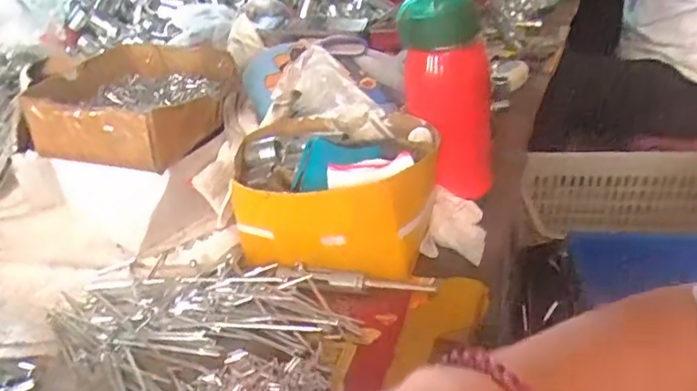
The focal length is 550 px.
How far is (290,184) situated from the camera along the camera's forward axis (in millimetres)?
484

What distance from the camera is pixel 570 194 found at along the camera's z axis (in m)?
1.307

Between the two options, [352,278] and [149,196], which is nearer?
[352,278]

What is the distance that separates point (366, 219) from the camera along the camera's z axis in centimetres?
43.4

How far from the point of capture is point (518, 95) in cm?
81.9

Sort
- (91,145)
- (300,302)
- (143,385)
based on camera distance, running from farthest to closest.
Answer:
(91,145), (300,302), (143,385)

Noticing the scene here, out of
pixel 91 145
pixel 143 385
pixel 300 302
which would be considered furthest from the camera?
pixel 91 145

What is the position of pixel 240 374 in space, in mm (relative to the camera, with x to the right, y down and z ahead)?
(-77, 127, 393)

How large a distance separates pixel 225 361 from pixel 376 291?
5.02 inches

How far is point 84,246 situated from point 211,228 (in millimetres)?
140

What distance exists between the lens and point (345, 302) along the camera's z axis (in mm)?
447

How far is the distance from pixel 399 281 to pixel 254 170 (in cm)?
16.6

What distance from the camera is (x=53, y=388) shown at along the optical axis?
408 millimetres

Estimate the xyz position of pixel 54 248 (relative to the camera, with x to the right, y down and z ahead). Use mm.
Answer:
(-310, 56, 578)

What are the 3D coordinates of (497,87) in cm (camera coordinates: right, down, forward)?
(21.0, -15.2, 78.0)

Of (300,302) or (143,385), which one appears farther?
(300,302)

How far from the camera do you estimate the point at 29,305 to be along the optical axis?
482mm

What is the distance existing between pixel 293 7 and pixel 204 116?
16.55 inches

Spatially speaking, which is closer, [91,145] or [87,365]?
[87,365]

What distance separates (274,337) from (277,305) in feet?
0.103

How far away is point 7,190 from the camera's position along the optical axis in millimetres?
650

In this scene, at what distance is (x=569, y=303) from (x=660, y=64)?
84.1 centimetres

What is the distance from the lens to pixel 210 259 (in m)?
0.517
